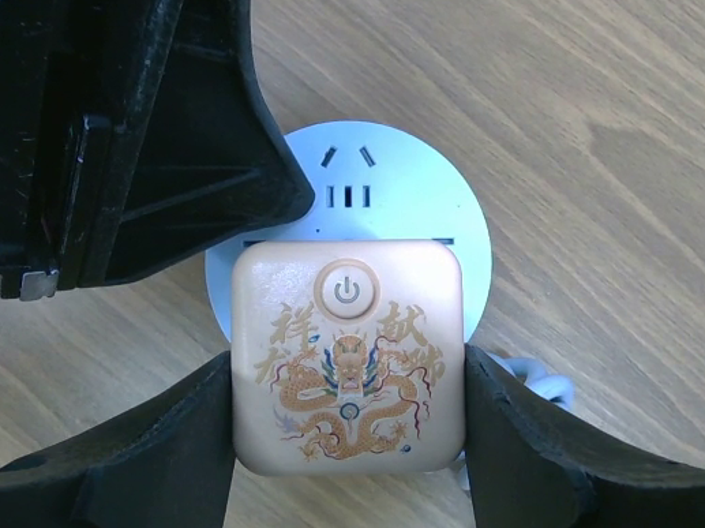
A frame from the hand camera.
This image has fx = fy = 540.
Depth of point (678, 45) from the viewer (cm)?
22.4
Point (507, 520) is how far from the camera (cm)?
9.5
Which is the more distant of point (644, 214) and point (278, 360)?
point (644, 214)
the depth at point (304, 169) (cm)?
19.0
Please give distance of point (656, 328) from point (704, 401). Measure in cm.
3.5
